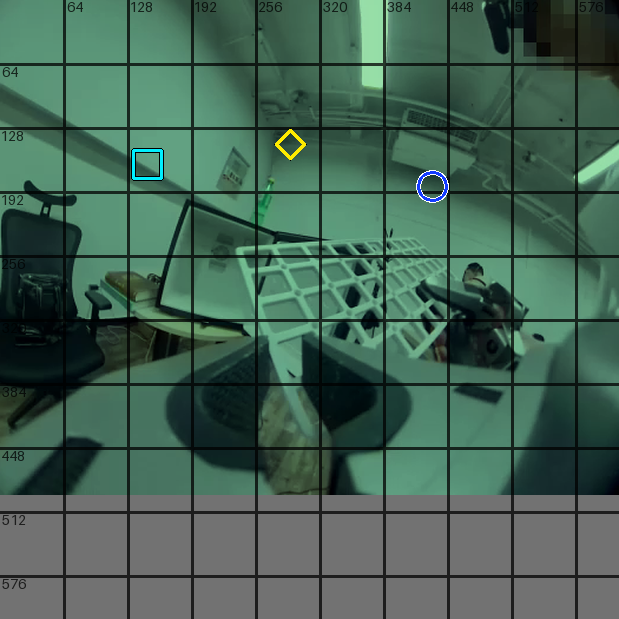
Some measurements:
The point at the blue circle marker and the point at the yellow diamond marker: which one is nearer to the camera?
the point at the blue circle marker

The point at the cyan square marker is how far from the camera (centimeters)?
96 cm

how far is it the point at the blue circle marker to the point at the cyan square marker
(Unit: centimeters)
311 cm

